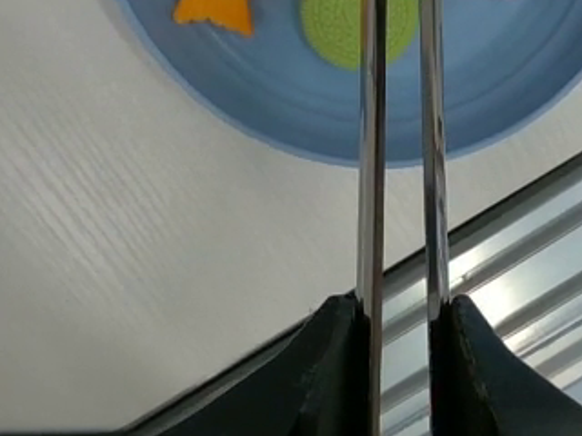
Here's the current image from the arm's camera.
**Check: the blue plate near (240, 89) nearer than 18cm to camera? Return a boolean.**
false

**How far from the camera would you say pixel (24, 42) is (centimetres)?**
Estimated at 28.5cm.

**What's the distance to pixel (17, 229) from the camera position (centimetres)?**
I'd say 31.0cm.

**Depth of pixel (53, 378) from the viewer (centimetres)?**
Somewhere near 33.3cm.

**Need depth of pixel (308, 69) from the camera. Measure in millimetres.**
Approximately 278mm.

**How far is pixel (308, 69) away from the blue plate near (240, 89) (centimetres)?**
Estimated: 2.7cm.

